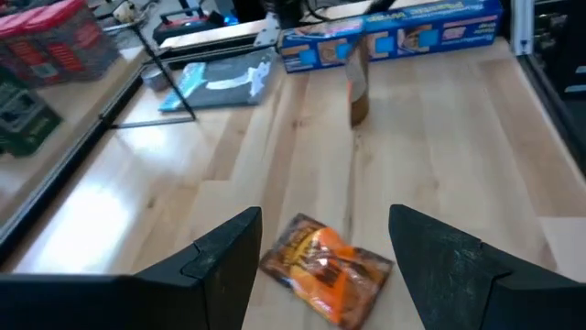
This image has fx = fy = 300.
To point the jaws dead-on at the packet located at (334,273), how much should they move horizontally and vertically in the gripper's frame? Answer: 27 mm to the right, 136 mm down
How far is the packet located at (334,273) beyond where the jaws currently end, along the gripper axis? Answer: 135 mm
